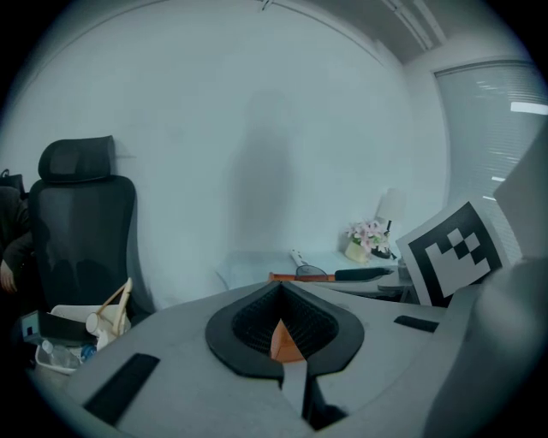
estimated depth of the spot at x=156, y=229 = 0.351 metres
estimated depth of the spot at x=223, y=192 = 0.392 metres
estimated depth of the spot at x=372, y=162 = 0.537 metres
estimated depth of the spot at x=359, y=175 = 0.528 metres
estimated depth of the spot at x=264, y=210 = 0.446 metres
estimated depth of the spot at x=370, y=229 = 0.458 metres
